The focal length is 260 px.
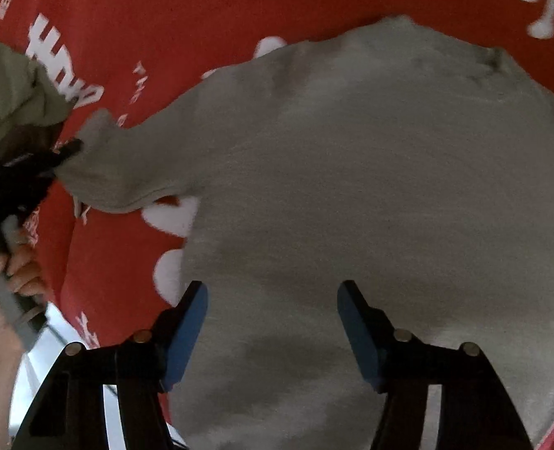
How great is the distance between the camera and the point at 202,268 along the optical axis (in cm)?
20.0

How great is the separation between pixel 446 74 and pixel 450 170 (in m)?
0.099

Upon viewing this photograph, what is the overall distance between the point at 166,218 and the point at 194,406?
0.187m

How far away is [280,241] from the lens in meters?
0.185

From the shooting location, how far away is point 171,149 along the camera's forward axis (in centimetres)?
24.2

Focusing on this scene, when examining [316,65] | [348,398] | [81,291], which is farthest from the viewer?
[81,291]

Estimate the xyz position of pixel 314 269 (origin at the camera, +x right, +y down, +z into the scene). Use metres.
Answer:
(0.026, 0.031, 0.174)

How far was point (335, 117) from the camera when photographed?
191mm

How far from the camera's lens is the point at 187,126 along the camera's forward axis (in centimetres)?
24.0

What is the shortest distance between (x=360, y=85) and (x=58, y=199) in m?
0.573

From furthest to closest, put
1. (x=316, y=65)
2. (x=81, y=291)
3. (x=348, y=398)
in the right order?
(x=81, y=291) → (x=316, y=65) → (x=348, y=398)

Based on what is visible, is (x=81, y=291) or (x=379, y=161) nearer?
(x=379, y=161)

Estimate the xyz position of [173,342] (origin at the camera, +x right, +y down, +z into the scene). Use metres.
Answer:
(-0.035, 0.040, 0.075)

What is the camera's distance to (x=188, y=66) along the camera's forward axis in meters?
0.292

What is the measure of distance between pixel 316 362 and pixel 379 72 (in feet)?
0.784

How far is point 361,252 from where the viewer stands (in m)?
0.167

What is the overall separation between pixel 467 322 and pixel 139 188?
12.87 inches

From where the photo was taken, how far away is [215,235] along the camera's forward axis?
0.203 m

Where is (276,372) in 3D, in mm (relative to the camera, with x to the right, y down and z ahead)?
(0, 110, 168)

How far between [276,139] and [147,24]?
0.267 m

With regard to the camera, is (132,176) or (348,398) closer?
(348,398)

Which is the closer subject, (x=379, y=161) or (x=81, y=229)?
(x=379, y=161)

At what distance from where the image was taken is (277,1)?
181mm
